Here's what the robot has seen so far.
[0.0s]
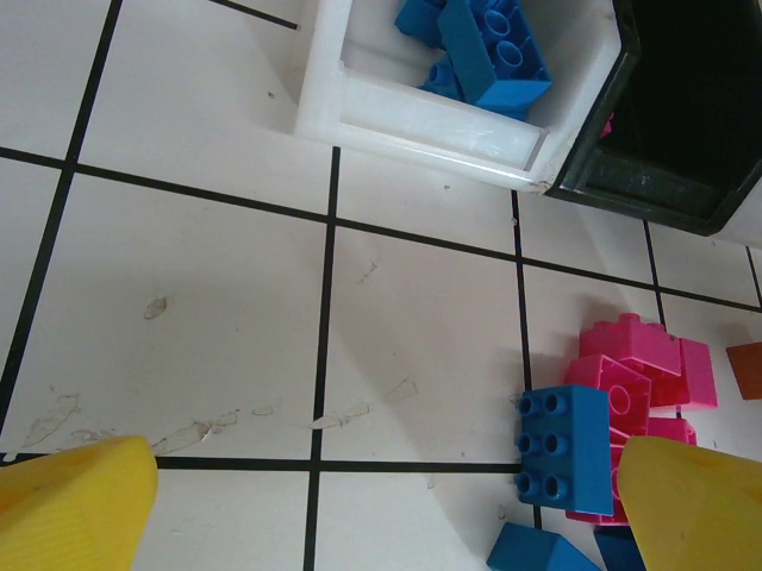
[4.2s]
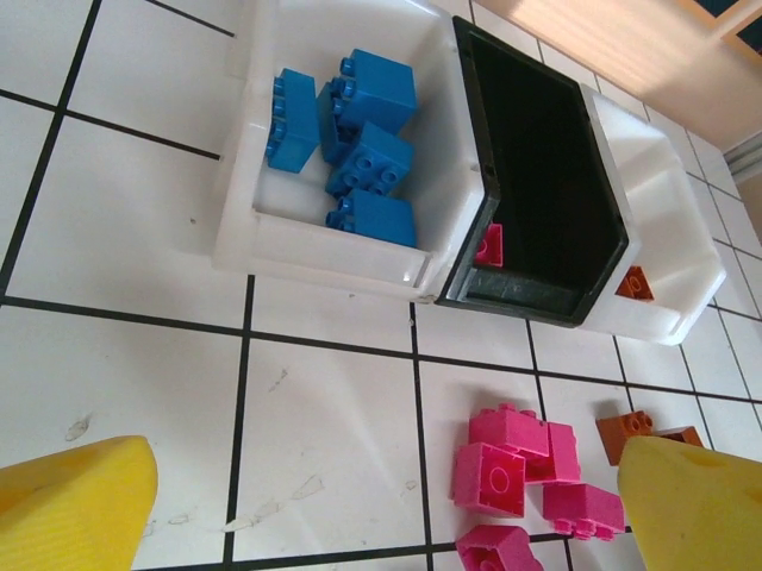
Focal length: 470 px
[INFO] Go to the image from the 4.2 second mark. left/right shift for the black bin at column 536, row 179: 11.8 cm right
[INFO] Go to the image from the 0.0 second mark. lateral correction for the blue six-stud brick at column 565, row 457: Right
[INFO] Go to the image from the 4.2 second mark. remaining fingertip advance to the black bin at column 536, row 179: 29.3 cm
